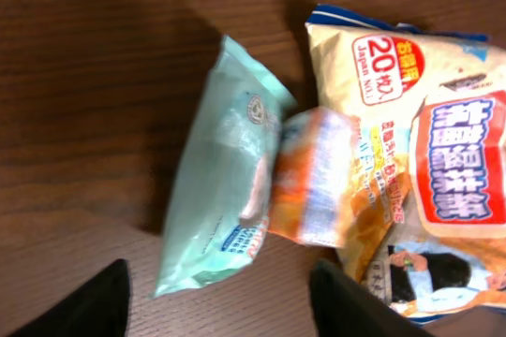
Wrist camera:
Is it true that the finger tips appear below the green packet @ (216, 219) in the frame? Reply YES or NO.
YES
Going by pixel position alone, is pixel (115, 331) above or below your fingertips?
below
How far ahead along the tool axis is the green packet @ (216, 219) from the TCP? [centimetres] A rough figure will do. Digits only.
5
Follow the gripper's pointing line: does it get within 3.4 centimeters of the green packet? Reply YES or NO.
YES
